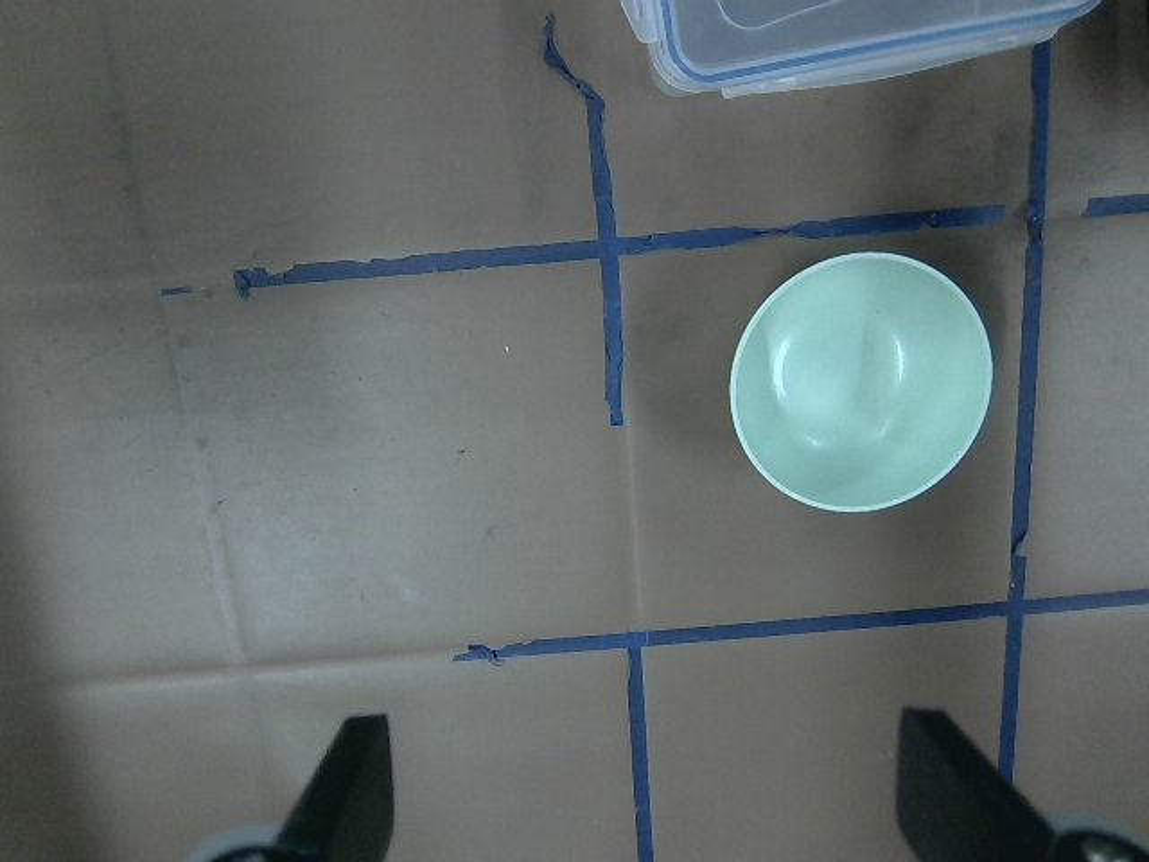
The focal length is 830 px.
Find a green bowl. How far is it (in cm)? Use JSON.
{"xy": [864, 363], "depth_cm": 47.3}
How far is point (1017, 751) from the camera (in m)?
0.540
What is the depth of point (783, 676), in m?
0.523
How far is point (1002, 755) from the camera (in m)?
0.540
